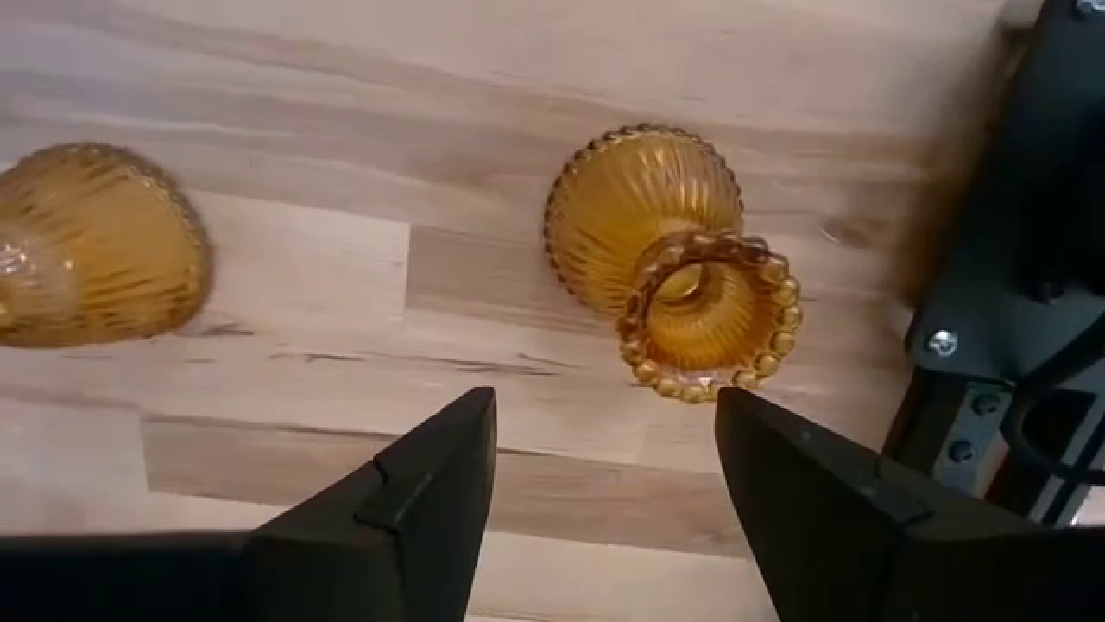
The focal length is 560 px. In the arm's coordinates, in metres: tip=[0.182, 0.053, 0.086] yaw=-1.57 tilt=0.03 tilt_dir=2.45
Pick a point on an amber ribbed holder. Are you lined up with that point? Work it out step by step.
Amber ribbed holder: at (106, 253)
Going straight down, the gripper lands at: (606, 296)
Offset right in the picture ≈ -0.150 m
Offset up in the picture ≈ 0.011 m
Picture right, in the arm's axes = (cos(yaw), sin(yaw)) = (cos(-1.57), sin(-1.57)) = (0.001, -1.000)
Picture up, in the arm's axes = (-sin(yaw), cos(yaw)) = (1.000, 0.001)
Move = offset right · picture right + offset up · picture up = -0.150 · (0.001, -1.000) + 0.011 · (1.000, 0.001) = (0.011, 0.150) m
New position = tip + move = (0.182, 0.053) + (0.011, 0.150) = (0.193, 0.203) m
Distance to move = √(0.011² + 0.150²) = 0.150 m
Lined up (within 0.02 m)? 0.150 ≥ 0.02, so no
